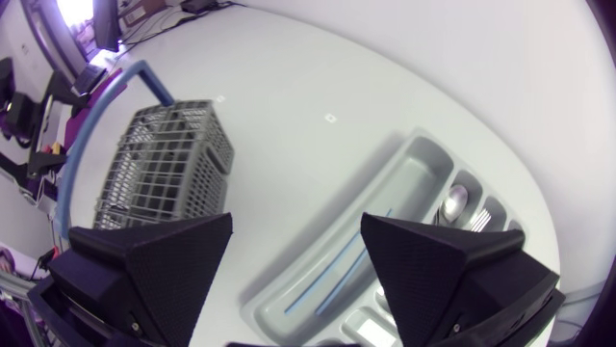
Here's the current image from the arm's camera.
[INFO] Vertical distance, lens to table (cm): 29.8
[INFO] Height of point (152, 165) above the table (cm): 12.1
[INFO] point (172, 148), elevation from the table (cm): 11.9
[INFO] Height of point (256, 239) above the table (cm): 0.0
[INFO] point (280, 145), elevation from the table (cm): 0.0
